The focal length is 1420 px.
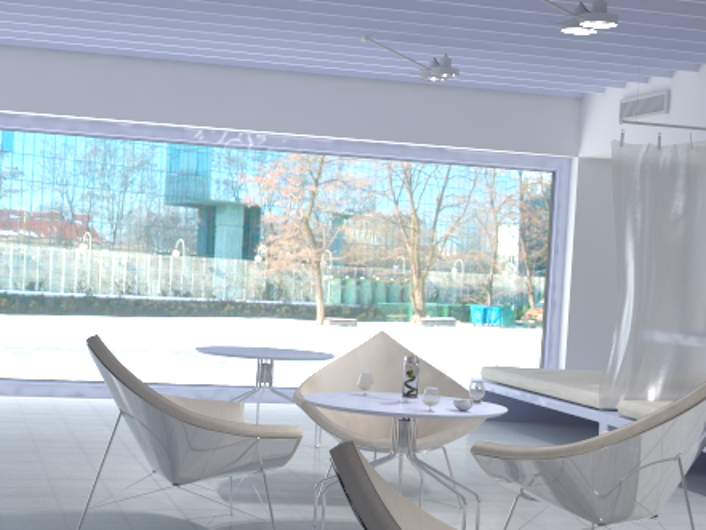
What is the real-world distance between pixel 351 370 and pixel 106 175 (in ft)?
18.1

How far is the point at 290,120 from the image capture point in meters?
10.5

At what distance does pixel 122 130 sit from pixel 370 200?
2.90 metres

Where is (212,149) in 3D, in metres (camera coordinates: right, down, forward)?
(-1.20, -0.97, 12.11)

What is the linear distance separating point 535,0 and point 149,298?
17.8 feet

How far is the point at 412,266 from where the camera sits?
12.6 m

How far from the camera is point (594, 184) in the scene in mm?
11136

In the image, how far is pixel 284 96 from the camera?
10455 millimetres

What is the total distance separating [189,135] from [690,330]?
4036 mm

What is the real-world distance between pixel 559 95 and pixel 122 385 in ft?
21.4

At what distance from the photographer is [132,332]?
39.2 feet

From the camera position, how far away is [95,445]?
7.77 m

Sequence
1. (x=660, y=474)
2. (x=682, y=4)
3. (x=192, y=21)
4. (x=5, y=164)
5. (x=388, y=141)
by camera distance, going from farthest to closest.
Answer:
(x=5, y=164)
(x=388, y=141)
(x=192, y=21)
(x=682, y=4)
(x=660, y=474)

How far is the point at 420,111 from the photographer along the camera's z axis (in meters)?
10.7

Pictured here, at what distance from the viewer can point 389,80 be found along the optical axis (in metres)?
10.7

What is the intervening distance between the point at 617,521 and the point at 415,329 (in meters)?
7.64

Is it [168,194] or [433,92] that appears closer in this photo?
[433,92]

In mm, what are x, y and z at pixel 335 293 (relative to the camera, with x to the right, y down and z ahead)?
(-154, 254, 12426)

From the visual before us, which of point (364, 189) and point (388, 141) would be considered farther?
point (364, 189)

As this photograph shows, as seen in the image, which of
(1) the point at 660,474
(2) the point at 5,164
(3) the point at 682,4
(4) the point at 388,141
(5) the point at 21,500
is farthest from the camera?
(2) the point at 5,164

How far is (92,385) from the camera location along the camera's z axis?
10.2 meters

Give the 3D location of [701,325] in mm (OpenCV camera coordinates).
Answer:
(2040, 357, 8308)

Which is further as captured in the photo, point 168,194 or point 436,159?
point 168,194
